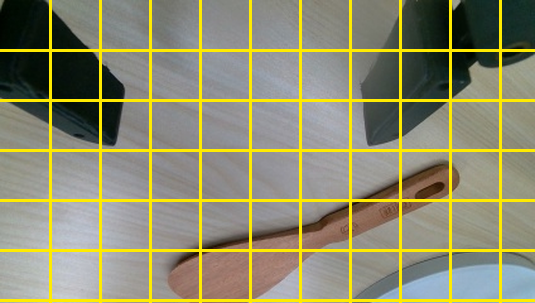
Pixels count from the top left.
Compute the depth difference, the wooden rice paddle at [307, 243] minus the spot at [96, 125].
4.5 inches
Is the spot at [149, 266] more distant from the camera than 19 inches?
nope
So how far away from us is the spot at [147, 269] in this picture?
8.1 inches
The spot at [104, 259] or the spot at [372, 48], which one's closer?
the spot at [372, 48]
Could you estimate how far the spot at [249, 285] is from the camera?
8.6 inches
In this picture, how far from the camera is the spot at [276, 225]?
7.5 inches
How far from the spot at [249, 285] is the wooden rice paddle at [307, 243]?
2.6 inches
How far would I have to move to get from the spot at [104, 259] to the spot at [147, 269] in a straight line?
1.2 inches
